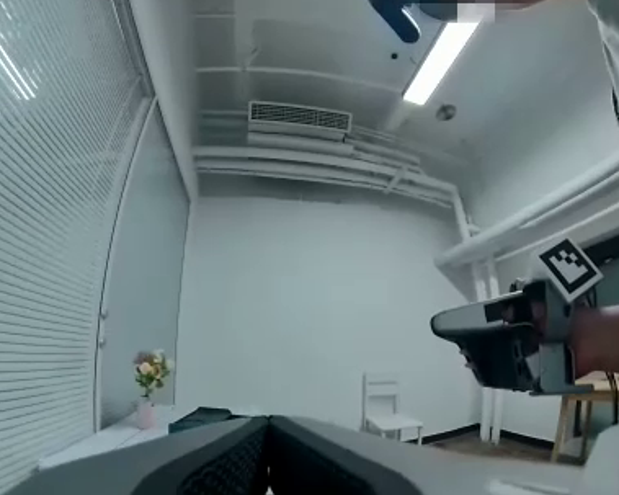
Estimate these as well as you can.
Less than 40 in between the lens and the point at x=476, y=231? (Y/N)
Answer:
N.
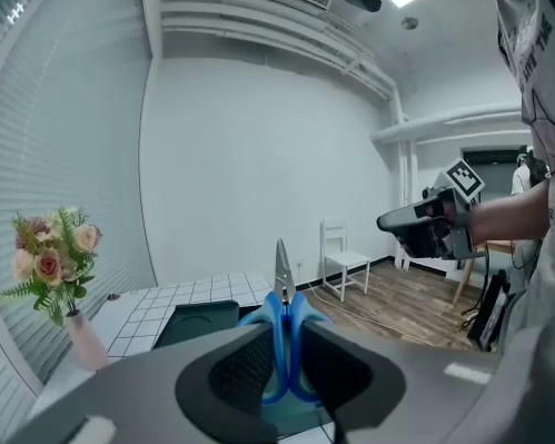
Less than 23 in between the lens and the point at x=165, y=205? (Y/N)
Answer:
N.
